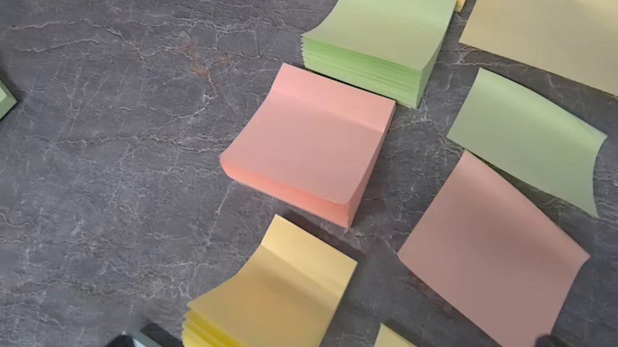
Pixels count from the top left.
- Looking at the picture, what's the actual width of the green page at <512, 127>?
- 0.047 meters.
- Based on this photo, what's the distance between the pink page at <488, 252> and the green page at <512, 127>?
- 0.069 meters.
